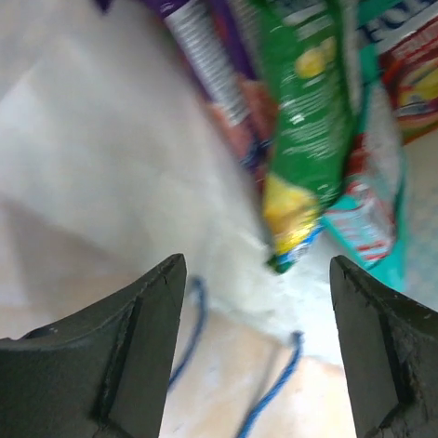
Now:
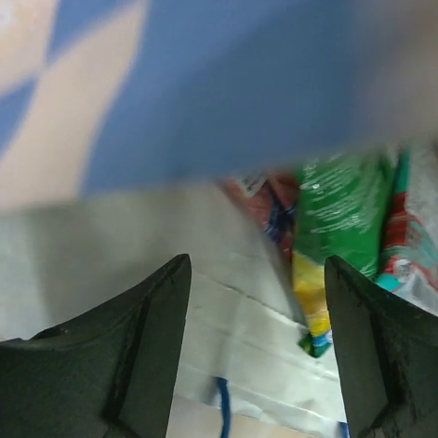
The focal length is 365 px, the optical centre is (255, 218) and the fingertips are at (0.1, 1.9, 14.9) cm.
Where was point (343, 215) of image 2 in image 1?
[313, 138]
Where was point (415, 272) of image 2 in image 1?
[371, 199]
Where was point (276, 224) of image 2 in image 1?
[252, 157]
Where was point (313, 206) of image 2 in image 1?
[287, 127]
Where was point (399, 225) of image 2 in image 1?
[358, 158]
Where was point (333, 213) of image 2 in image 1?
[304, 135]
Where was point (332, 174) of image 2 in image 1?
[309, 98]
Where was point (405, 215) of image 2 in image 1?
[364, 151]
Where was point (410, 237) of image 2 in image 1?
[366, 170]
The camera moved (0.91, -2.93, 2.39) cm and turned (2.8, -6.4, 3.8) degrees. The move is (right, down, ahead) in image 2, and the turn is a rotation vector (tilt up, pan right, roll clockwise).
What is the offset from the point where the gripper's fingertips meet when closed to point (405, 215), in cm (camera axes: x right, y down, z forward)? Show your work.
In image 1: (364, 151)
Lens distortion: small
With the camera's turn undone = (364, 151) rotated by (-2.8, 6.4, -3.8) degrees = (405, 158)
Shift in y = 158 - 215 = -57 px
Pixels from centre = 158 - 218 = -60 px
Depth = (focal length * move down - pixels from centre * move ahead) / shift = (365 * (-2.93) - (-60) * 2.39) / (-57) = (-1069.45 - (-143.4)) / (-57) = -926.05 / (-57) = 16.2 cm
Right of the camera = (x - centre x) * depth / focal length = (405 - 255) * 16.2 / 365 = 6.7 cm
Down from the camera = (y - centre y) * depth / focal length = (215 - 218) * 16.2 / 365 = -0.1 cm
Offset = (right, down, depth) - fingertips = (6.7, -0.1, 16.2) - (0.1, 1.9, 14.9) = (6.6, -2.0, 1.3) cm
Between the fingers? no
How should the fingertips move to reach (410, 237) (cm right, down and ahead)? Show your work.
In image 1: (366, 170)
Lens distortion: small
With the camera's turn undone = (366, 170) rotated by (-2.8, 6.4, -3.8) degrees = (408, 178)
Shift in y = 178 - 237 = -59 px
Pixels from centre = 178 - 218 = -40 px
Depth = (focal length * move down - pixels from centre * move ahead) / shift = (365 * (-2.93) - (-40) * 2.39) / (-59) = (-1069.45 - (-95.6)) / (-59) = -973.85 / (-59) = 16.5 cm
Right of the camera = (x - centre x) * depth / focal length = (410 - 255) * 16.5 / 365 = 7.0 cm
Down from the camera = (y - centre y) * depth / focal length = (237 - 218) * 16.5 / 365 = 0.9 cm
Offset = (right, down, depth) - fingertips = (7.0, 0.9, 16.5) - (0.1, 1.9, 14.9) = (6.9, -1.0, 1.6) cm
Between the fingers? no
